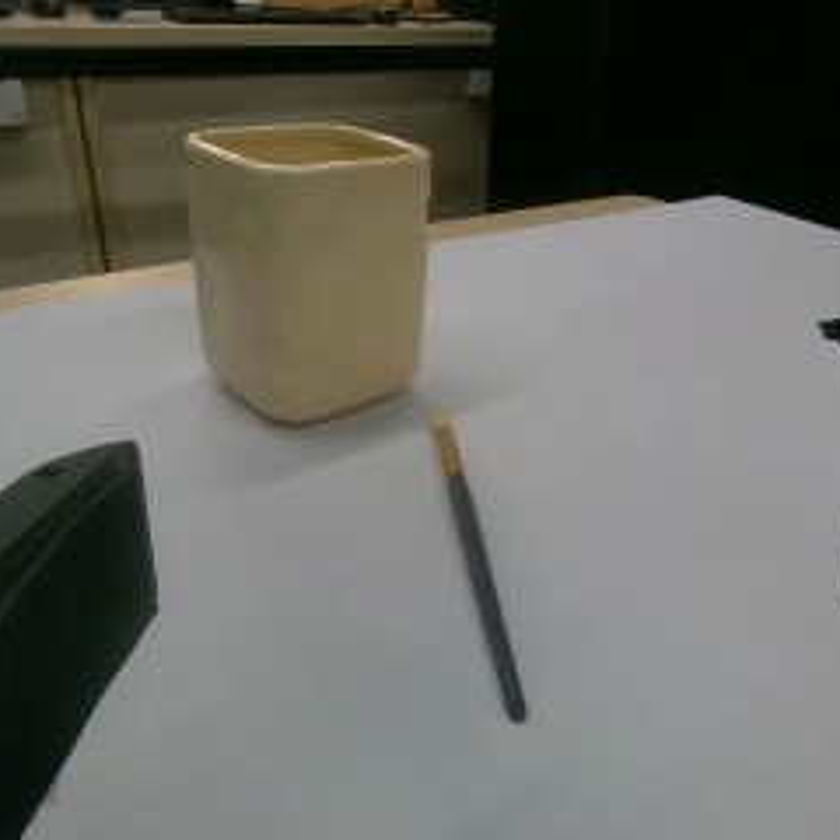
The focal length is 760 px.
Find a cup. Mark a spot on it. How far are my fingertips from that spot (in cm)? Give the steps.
Where the fingertips would meet: pixel (493, 469), depth: about 11.4 cm
Cup: pixel (309, 267), depth: about 28.8 cm
Ahead = object depth - fingertip depth = 28.8 - 11.4 = 17.4 cm
Right of the fingertips: about -5.5 cm
Down from the fingertips: about -6.5 cm
Total distance = sqrt(ahead^2 + right^2 + down^2) = sqrt(17.4^2 + (-5.5)^2 + (-6.5)^2) = 19.4 cm
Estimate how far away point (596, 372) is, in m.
0.39
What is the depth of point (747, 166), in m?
1.25
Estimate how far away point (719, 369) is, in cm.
40.1
